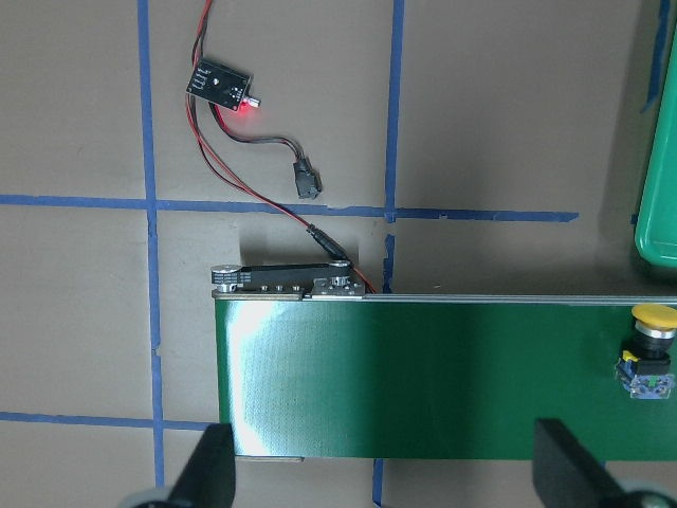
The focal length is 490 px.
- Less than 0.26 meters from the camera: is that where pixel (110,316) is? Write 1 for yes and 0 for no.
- 0
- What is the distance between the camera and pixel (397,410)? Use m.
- 0.441 meters
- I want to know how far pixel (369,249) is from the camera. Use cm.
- 49.3 centimeters
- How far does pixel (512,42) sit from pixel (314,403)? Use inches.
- 15.0 inches
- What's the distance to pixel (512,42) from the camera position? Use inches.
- 17.9 inches
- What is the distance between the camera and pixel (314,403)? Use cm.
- 44.3 centimeters
